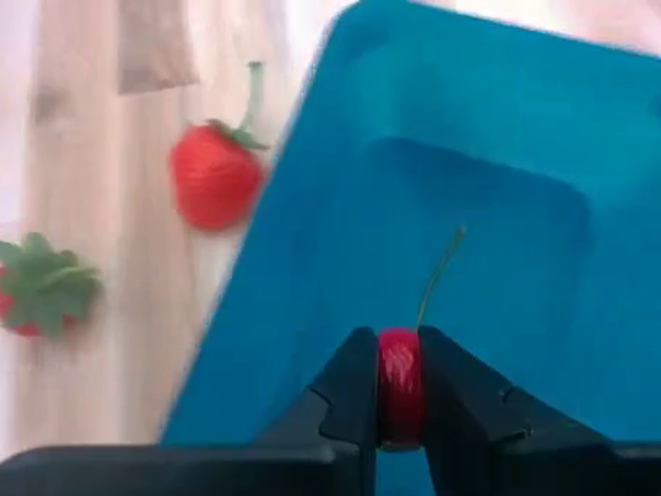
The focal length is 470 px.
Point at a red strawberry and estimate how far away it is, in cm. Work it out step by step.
Position in the image: (213, 161)
Opposite edges: (172, 148), (262, 145)
Size in pixels = √((262 - 172)² + (148 - 145)²) = 90 px
True size ≈ 3.5 cm
Distance from the camera = focal length × true size / size in pixels = 470 × 3.5 / 90 = 18.3 cm
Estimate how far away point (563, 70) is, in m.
0.16
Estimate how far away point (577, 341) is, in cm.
18.1
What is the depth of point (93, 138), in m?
0.22
